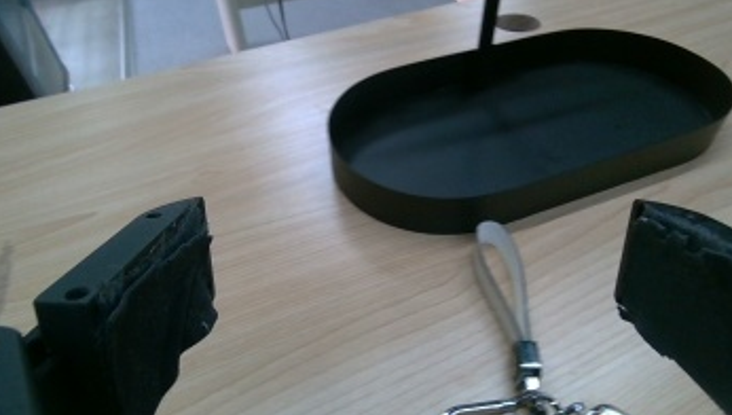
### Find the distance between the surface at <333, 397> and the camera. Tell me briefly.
In camera coordinates, the surface at <333, 397> has a depth of 20.2 cm.

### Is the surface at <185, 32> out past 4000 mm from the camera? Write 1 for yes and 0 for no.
0

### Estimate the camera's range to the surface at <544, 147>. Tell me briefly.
The surface at <544, 147> lies at roughly 32.4 cm from the camera.

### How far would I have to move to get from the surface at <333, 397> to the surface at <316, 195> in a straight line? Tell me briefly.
The straight-line distance between the surface at <333, 397> and the surface at <316, 195> is 13.6 cm.

